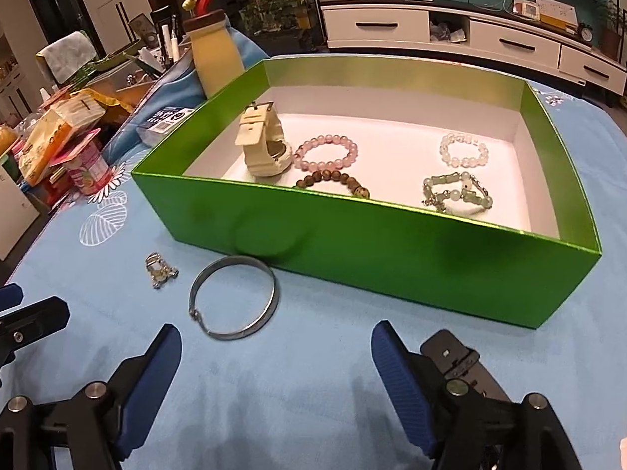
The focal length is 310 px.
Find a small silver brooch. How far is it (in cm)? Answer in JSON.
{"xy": [158, 269], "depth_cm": 21.3}
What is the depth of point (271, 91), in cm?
31.8
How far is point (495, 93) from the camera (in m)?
0.204
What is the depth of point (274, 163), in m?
0.245
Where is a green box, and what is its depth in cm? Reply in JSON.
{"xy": [383, 246], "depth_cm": 14.0}
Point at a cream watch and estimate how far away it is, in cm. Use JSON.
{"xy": [263, 141], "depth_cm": 22.3}
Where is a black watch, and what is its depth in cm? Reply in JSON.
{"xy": [458, 361], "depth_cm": 11.2}
